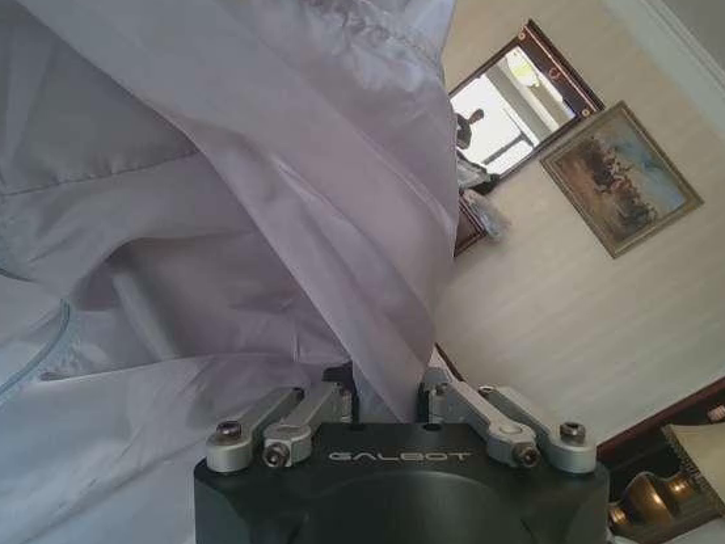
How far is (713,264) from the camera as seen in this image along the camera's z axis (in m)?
3.178

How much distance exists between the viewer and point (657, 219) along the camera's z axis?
10.623 ft

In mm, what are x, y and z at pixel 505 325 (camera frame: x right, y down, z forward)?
(996, 374, 3598)

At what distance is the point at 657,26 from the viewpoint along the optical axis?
314.8 cm

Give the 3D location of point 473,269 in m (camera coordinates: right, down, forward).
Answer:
(0.783, -0.020, 3.624)

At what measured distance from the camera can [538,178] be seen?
135.42 inches

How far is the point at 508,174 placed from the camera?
3458mm

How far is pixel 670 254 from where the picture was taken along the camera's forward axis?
10.652ft

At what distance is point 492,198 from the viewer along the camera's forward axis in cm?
353.9

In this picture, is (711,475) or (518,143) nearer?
(711,475)

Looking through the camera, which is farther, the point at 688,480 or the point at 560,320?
the point at 560,320

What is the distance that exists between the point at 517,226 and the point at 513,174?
348 mm

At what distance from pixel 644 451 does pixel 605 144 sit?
6.456 feet

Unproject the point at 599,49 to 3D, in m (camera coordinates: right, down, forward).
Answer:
(1.524, -1.434, 3.255)

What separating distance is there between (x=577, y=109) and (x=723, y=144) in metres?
0.876

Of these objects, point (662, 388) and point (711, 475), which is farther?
point (662, 388)

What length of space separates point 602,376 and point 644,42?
216.2cm

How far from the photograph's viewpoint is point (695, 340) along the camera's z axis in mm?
3245

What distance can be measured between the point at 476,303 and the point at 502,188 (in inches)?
32.40

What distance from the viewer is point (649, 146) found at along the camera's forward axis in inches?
126.41

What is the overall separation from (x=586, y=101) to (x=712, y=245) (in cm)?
118.7
